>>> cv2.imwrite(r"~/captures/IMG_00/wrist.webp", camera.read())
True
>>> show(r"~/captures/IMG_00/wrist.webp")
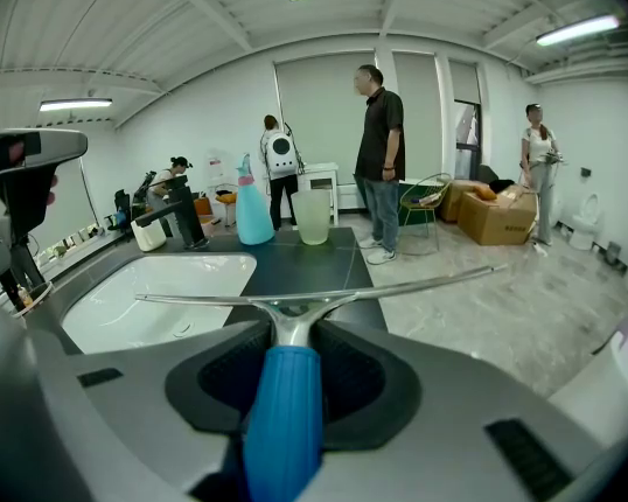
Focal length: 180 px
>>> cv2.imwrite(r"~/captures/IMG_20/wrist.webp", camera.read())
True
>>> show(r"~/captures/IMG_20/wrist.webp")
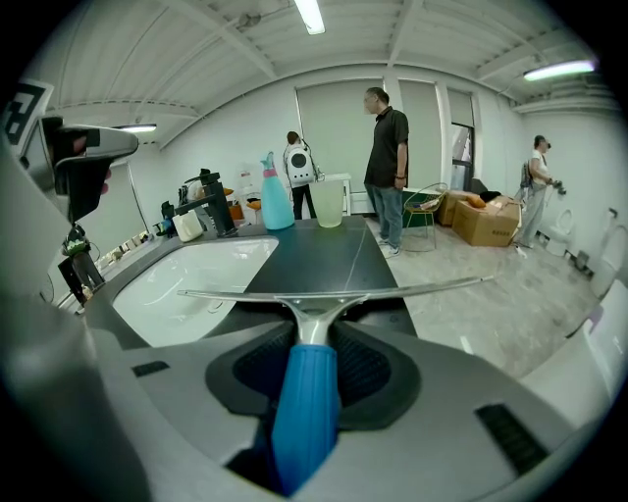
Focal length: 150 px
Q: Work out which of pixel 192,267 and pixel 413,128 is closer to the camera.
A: pixel 192,267
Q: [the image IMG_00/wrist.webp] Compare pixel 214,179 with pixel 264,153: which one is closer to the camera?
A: pixel 264,153
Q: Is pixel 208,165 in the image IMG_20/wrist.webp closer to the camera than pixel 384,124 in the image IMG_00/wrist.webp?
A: no
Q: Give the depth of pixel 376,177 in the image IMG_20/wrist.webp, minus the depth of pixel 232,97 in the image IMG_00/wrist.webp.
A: -0.81 metres
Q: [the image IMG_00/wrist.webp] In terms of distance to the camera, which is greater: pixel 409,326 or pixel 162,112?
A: pixel 162,112
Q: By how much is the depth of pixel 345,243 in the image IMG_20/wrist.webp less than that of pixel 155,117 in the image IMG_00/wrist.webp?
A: 1.76 metres
